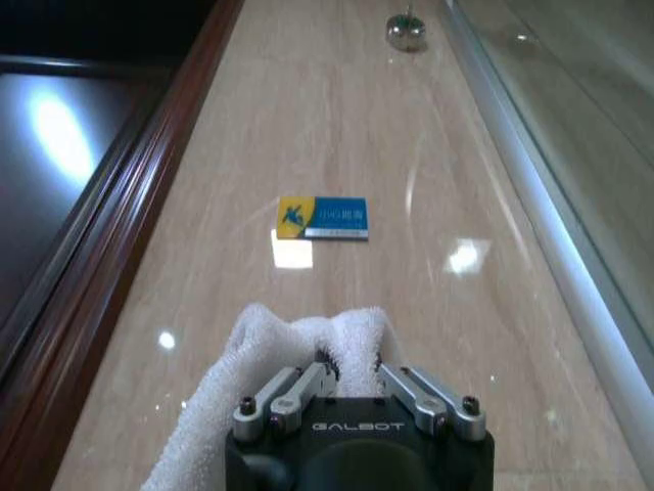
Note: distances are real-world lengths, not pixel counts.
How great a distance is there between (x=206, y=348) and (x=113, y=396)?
8.8 centimetres

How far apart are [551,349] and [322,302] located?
0.821 ft

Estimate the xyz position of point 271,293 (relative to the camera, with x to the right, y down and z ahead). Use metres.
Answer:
(-0.067, 0.038, 0.383)

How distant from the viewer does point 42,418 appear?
11.18 inches

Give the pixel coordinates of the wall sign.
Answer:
(323, 219)

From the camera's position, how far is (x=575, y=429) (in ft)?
1.014

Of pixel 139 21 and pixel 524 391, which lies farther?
pixel 139 21

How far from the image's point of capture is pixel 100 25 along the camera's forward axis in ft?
2.947

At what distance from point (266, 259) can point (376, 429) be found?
11.73 inches

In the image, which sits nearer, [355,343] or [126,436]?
[355,343]

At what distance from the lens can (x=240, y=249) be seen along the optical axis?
16.47 inches

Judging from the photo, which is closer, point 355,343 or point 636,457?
point 355,343

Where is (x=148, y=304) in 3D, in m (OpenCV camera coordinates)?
(-0.203, 0.046, 0.370)

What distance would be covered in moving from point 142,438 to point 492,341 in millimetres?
353

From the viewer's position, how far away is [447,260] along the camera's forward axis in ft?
1.363

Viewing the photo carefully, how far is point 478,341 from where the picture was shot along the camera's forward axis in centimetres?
35.6

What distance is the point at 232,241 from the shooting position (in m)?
0.424

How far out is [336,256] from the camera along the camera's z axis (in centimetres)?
41.4
